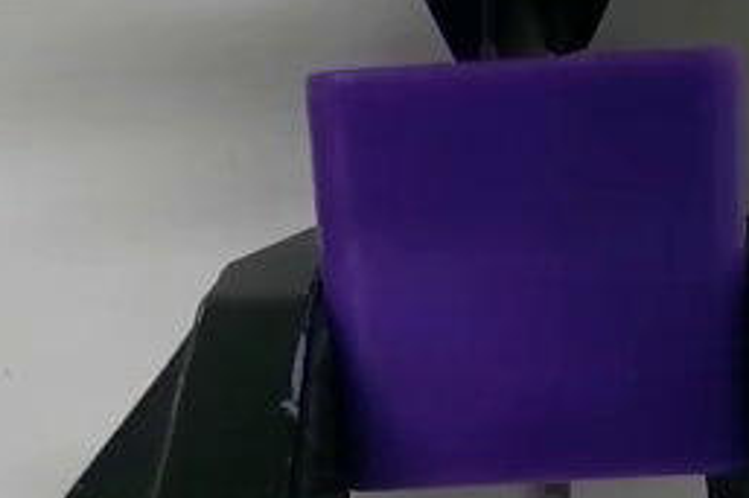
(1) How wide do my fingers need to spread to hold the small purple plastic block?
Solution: Around 28 millimetres across.
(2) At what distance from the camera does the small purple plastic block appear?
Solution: Close to 76 millimetres.
